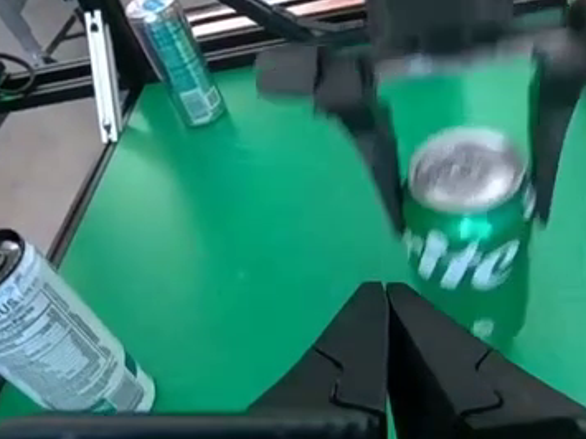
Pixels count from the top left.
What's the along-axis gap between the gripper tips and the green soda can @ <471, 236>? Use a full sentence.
The green soda can @ <471, 236> lies ahead of the gripper tips, along the gripper axis, by 12.8 cm.

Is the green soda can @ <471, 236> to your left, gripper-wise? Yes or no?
no

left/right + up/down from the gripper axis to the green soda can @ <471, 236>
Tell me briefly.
Shift 5.1 cm to the right and 3.9 cm down.

